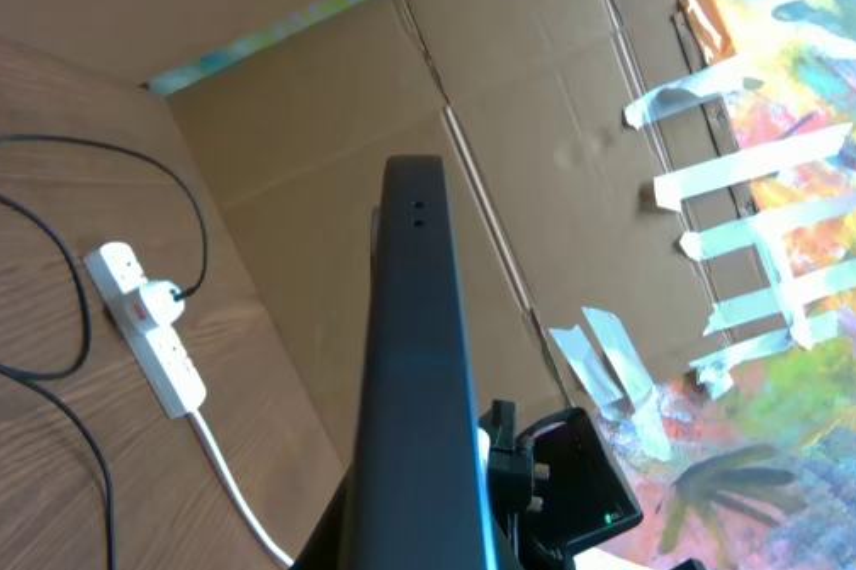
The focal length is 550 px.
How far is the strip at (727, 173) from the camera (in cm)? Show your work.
Real size ≈ 32.7 cm
Opposite edges: (656, 196), (844, 138)
Size in pixels = √((844 − 656)² + (196 − 138)²) = 197 px
Distance = focal length × real size ÷ size in pixels = 550 × 32.7 ÷ 197 = 91.3 cm
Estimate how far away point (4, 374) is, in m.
0.440
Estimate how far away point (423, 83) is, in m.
0.933
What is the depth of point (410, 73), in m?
0.931
